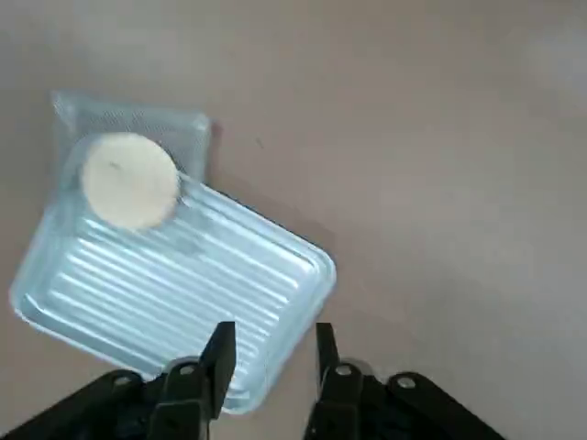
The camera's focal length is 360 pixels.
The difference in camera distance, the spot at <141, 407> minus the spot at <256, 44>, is -0.211 meters.
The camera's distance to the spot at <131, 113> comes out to 0.312 meters.
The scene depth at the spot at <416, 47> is 0.314 meters.
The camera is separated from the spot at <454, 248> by 0.357 meters.
